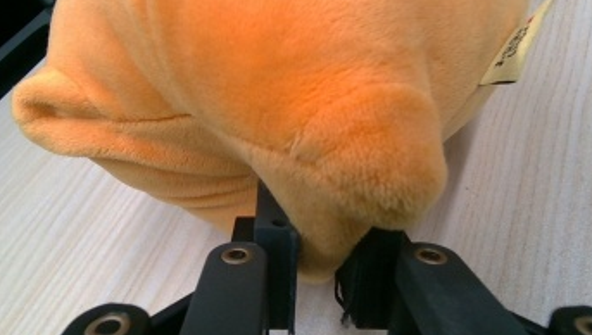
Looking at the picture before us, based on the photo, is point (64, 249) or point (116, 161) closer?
point (116, 161)

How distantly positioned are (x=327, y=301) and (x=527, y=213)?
65 millimetres

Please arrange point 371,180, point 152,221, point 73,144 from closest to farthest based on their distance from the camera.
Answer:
point 371,180, point 73,144, point 152,221

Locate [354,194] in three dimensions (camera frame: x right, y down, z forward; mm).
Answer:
(10, 4, 63)

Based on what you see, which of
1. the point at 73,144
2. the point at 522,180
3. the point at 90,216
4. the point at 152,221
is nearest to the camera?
the point at 73,144

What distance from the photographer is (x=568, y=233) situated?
104 millimetres

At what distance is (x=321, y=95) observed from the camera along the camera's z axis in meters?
0.07

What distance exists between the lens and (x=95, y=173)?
0.693 feet

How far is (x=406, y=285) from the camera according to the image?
6.8cm

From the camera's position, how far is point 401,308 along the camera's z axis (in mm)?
74

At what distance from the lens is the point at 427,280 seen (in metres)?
0.06

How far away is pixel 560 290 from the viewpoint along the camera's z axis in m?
0.10

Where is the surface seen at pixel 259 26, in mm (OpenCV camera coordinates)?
(-7, -27, 72)

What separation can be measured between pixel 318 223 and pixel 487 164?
0.261 feet

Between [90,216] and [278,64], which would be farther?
[90,216]

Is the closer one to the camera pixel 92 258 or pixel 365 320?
pixel 365 320

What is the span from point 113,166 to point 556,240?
12.0cm

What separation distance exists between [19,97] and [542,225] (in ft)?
0.45

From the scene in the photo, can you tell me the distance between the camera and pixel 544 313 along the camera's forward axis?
3.71 inches

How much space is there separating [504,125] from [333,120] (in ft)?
0.32

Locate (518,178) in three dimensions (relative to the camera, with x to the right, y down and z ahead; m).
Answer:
(0.069, 0.004, 0.119)

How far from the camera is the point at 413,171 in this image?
6.0 centimetres

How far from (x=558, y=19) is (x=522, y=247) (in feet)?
0.34
